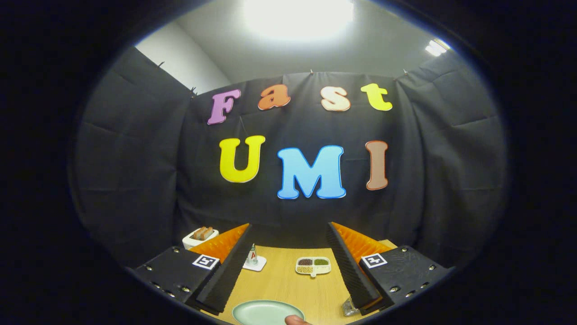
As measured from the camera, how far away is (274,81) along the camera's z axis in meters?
0.842

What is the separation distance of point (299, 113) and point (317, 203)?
562mm

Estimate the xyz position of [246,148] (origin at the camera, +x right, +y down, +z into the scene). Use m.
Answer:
(-0.255, -0.127, 0.800)

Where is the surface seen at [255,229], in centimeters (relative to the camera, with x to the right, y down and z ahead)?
(-20.5, 39.6, 75.3)

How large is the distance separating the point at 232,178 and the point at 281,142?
357mm

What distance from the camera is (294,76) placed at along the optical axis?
828 millimetres

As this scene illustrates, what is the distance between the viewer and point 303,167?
0.738m

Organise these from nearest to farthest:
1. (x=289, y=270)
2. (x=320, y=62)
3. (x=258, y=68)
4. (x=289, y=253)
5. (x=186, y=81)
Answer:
(x=289, y=270) < (x=289, y=253) < (x=186, y=81) < (x=320, y=62) < (x=258, y=68)

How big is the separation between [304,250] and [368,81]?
4.283ft

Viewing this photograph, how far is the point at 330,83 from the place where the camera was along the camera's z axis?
2.581ft

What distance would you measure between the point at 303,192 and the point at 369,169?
14.65 inches

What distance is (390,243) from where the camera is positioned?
636 millimetres

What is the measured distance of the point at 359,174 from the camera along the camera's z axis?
27.73 inches

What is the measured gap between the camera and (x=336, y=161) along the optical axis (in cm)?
72.1

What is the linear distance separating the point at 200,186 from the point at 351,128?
987 mm

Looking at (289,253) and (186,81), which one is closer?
(289,253)

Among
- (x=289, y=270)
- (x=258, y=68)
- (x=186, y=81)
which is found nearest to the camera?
(x=289, y=270)

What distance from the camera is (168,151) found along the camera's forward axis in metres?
0.759

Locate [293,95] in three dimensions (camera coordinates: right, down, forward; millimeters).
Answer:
(7, -508, 801)

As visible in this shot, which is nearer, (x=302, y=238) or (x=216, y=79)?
(x=302, y=238)

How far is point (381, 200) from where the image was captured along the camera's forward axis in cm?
68.4

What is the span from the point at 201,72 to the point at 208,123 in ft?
4.319

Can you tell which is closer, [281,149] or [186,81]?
[281,149]
